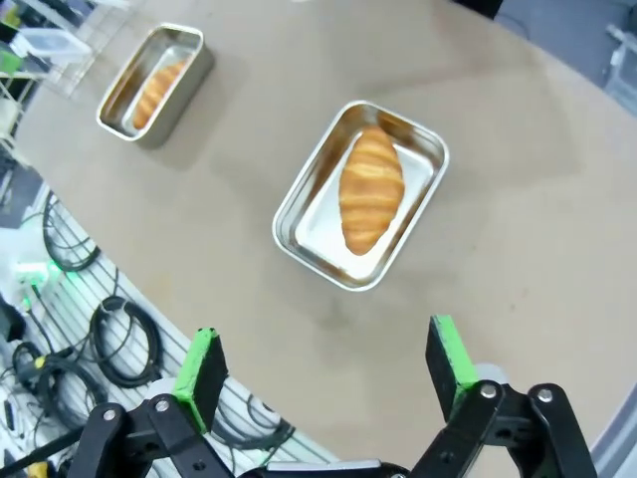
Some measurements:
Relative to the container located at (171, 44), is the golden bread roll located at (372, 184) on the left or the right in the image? right
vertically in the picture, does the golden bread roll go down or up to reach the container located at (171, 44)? up
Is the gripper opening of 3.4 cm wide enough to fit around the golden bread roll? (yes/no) no
